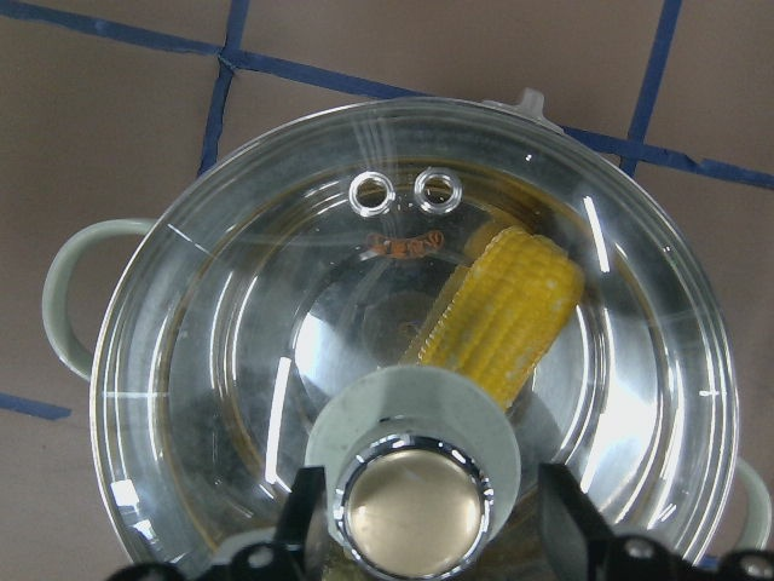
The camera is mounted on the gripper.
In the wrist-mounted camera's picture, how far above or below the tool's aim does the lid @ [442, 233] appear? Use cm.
In the eye-in-hand camera, the up/down gap between the gripper's aim and the lid is 7.6 cm up.

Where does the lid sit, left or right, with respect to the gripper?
With respect to the fingers, the lid is located on the right.

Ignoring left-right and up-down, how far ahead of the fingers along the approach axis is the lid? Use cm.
The approach depth from the fingertips to the lid is about 9.4 cm.

